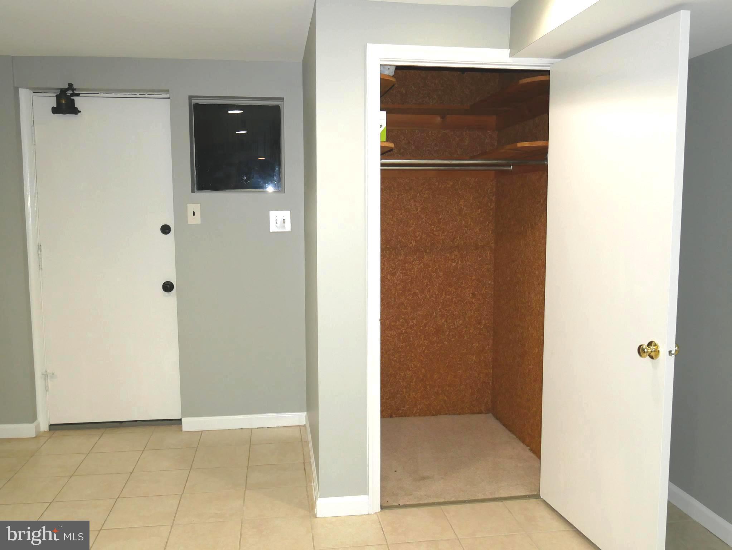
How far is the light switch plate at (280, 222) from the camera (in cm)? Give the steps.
Endpoints: (269, 221), (290, 221)
True size: about 13.4 cm
Size in the image = 290 - 269 = 21 px
Focal length: about 630 px
Depth = focal length * true size / size in the image = 630 * 13.4 / 21 = 402.0 cm
